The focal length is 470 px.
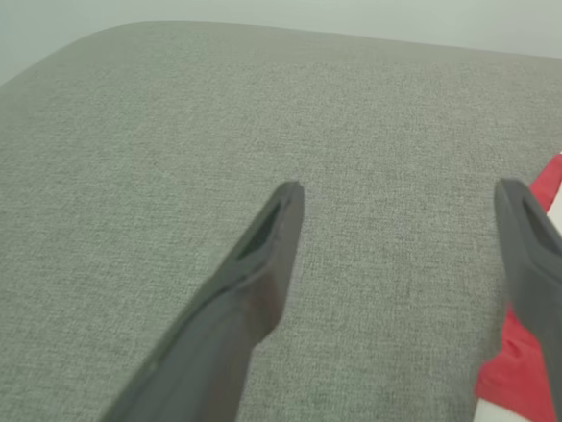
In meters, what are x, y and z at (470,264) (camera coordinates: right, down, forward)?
(0.090, 0.027, 0.213)

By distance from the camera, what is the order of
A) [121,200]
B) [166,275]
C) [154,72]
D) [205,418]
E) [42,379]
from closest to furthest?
[205,418] < [42,379] < [166,275] < [121,200] < [154,72]

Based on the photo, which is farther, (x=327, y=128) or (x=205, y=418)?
(x=327, y=128)

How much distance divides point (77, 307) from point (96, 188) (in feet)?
0.256

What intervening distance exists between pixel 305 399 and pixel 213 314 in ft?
0.398

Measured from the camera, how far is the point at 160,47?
0.445 m

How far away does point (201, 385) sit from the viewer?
0.229ft

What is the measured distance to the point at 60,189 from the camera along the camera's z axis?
0.930 ft

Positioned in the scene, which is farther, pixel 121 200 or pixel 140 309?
pixel 121 200

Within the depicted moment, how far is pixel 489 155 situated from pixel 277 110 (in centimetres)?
14.5

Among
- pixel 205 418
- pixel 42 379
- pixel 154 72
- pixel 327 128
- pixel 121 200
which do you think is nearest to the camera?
pixel 205 418

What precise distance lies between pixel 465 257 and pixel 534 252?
14.4 cm

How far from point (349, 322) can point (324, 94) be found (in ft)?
0.622

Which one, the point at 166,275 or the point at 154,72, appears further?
the point at 154,72

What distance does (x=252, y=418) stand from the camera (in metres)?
0.183

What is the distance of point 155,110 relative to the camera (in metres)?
0.339

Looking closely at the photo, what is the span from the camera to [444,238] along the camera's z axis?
0.737 ft

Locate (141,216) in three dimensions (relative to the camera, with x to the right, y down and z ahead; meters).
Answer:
(-0.069, 0.002, 0.259)

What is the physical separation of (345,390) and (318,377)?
0.012m

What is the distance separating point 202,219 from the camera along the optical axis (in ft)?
0.826

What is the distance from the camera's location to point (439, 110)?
0.311 metres

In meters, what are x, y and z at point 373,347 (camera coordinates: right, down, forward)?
(0.038, 0.057, 0.193)

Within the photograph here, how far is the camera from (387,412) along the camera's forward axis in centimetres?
17.6
